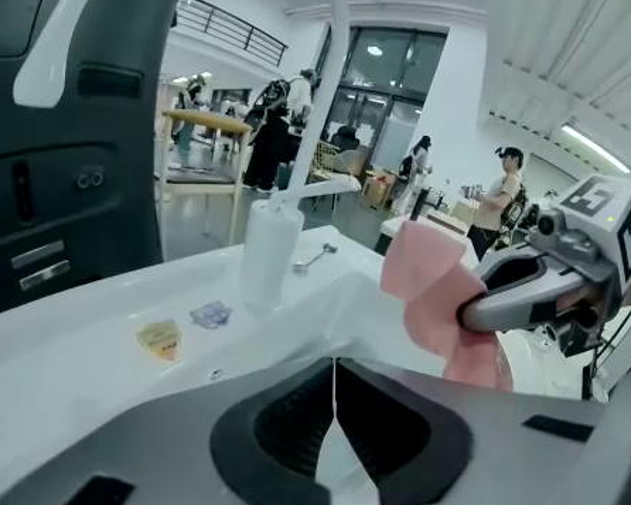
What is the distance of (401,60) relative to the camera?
378.8 cm

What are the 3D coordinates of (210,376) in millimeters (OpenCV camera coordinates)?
(-106, 122, 184)

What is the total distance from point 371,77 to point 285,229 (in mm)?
6122

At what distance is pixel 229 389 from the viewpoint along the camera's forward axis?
71 mm

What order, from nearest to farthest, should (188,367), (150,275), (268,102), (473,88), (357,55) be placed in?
(188,367)
(150,275)
(268,102)
(473,88)
(357,55)

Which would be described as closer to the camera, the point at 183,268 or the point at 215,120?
the point at 183,268

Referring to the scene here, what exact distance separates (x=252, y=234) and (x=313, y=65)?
681.9 cm

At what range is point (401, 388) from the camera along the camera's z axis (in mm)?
68

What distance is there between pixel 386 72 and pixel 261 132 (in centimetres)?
428.9

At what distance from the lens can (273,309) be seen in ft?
0.819

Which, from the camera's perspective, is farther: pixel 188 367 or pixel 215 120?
pixel 215 120

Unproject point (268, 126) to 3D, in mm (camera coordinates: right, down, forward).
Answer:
(-513, -1320, 2042)

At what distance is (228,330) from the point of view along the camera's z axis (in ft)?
0.674

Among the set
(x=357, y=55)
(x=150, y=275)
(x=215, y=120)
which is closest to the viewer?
(x=150, y=275)

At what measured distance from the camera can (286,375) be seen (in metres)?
0.083

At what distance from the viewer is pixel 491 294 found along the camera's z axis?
0.129m

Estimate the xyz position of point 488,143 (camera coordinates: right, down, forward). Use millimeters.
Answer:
(3277, -2120, 3069)

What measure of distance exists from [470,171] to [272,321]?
467.0cm

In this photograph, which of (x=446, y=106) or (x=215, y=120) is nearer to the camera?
(x=215, y=120)

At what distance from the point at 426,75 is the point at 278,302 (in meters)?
5.801

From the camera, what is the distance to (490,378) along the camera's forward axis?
111 mm

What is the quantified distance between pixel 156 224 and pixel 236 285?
15.58 inches

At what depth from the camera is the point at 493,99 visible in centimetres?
223.4
